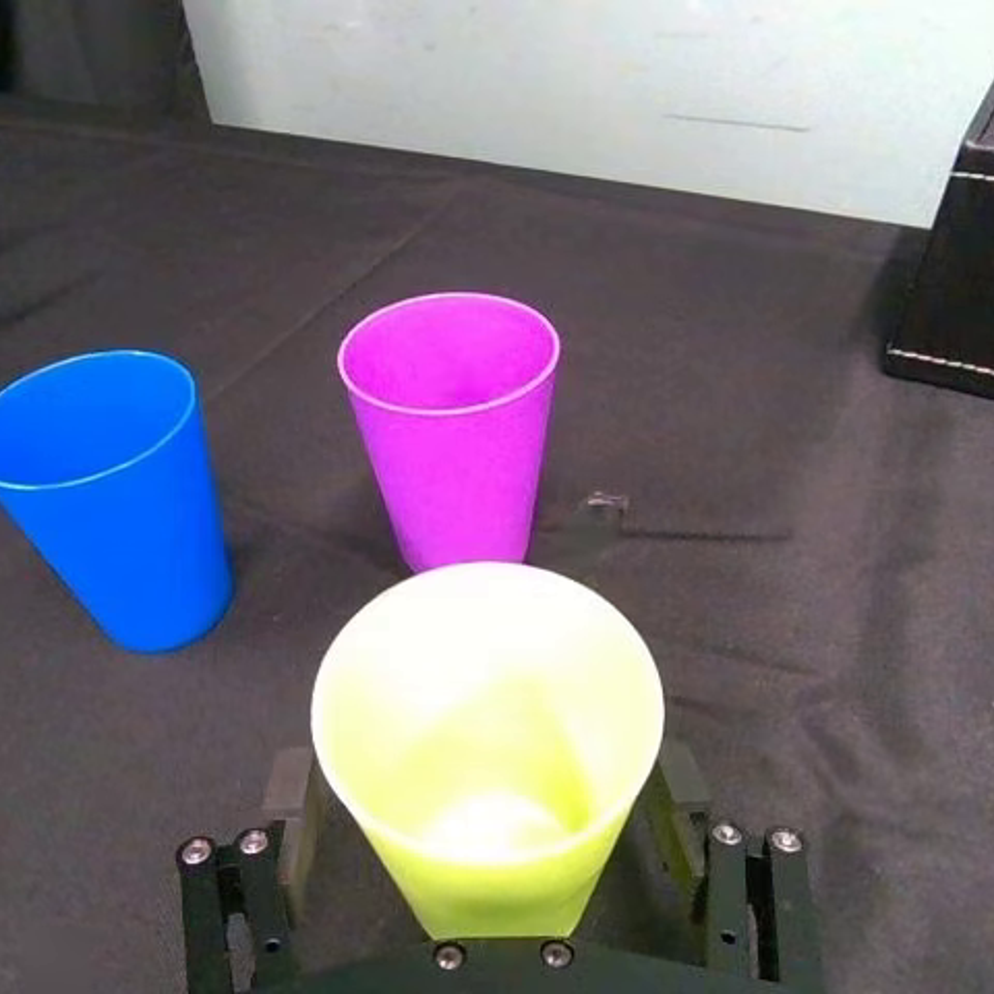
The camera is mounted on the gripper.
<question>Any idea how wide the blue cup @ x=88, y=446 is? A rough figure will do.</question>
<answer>6 cm</answer>
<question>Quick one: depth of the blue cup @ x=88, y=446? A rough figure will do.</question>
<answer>26 cm</answer>
